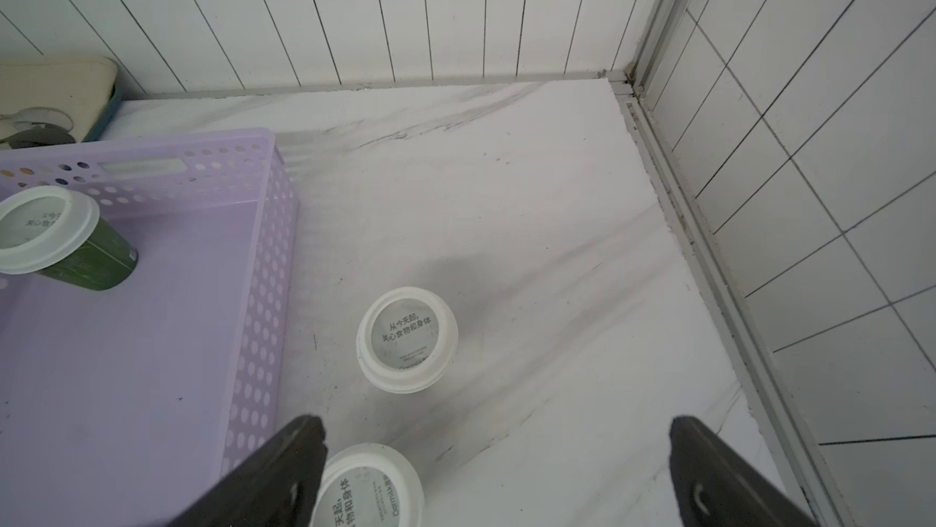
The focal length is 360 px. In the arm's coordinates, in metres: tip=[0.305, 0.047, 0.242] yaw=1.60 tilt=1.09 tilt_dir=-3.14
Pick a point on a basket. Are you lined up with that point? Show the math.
Basket: pixel (136, 372)
Spot straight below the gripper: (481, 483)
Error right in the picture ~ -0.294 m
Error up in the picture ~ 0.069 m
Picture right, in the arm's axes = (cos(yaw), sin(yaw)) = (cos(1.60), sin(1.60)) = (-0.029, 1.000)
Picture up, in the arm's axes = (-sin(yaw), cos(yaw)) = (-1.000, -0.029)
Move = error right * picture right + error up * picture up = -0.294 * (-0.029, 1.000) + 0.069 * (-1.000, -0.029) = (-0.060, -0.296) m
Target = tip + move = (0.305, 0.047) + (-0.060, -0.296) = (0.245, -0.249) m
Distance to move = sqrt((-0.060)**2 + (-0.296)**2) = 0.302 m
Lined up (within 0.02 m)? 0.302 >= 0.02, so no
